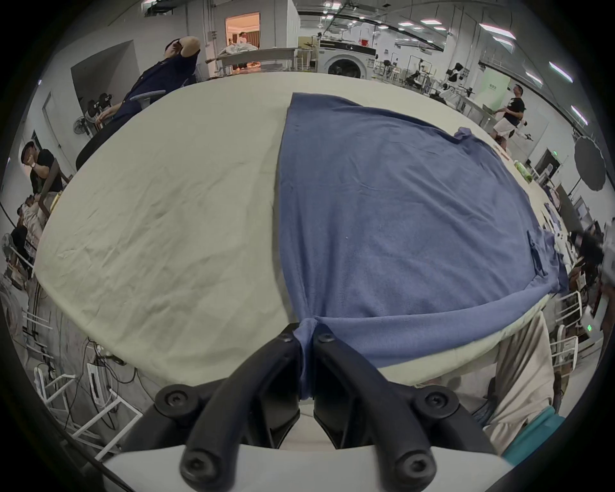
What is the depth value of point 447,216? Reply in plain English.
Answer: Point 447,216 appears at a camera distance of 203 mm.
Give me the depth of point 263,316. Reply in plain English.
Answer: Relative to the camera, point 263,316 sits at a depth of 134 mm.
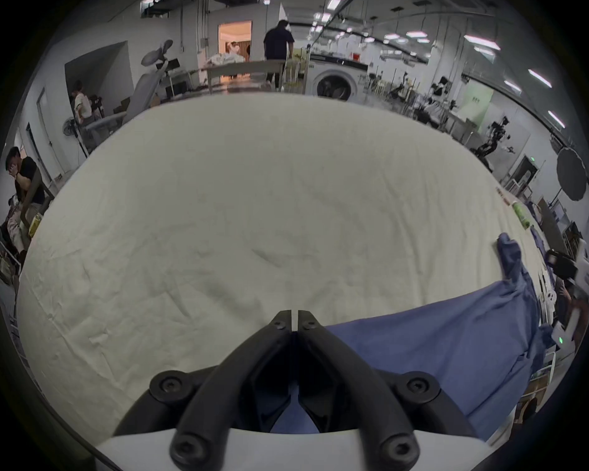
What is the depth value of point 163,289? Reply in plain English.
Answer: Point 163,289 appears at a camera distance of 143 mm.
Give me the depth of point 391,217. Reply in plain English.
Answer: Relative to the camera, point 391,217 sits at a depth of 224 mm.
